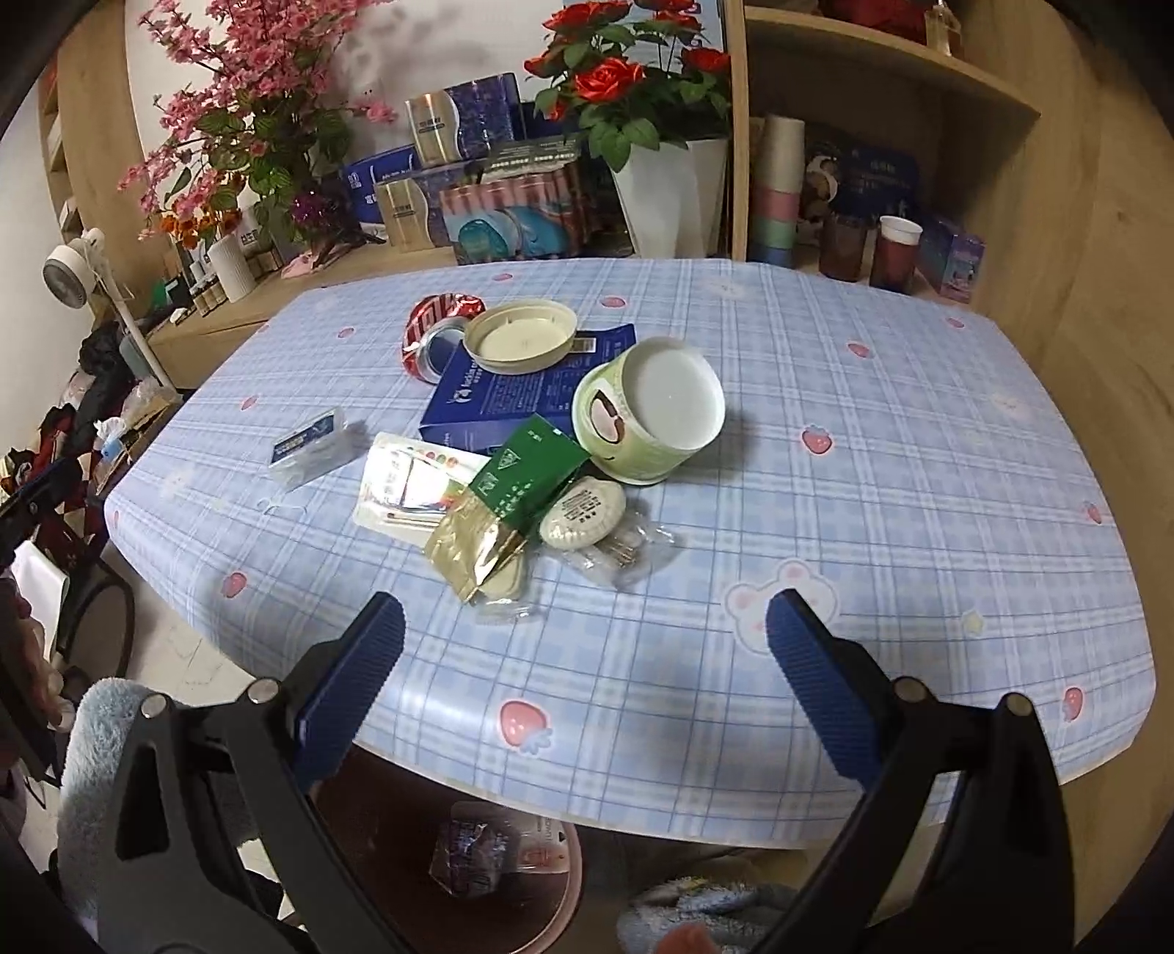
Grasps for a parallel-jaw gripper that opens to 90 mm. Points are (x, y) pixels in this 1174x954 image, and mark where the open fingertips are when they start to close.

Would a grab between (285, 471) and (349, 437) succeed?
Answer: No

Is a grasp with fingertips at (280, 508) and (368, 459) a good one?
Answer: No

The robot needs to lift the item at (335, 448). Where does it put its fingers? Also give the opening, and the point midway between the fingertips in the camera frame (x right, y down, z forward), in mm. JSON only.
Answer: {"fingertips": [[276, 487], [358, 435]], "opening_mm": 90, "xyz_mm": [-235, -9, 341]}

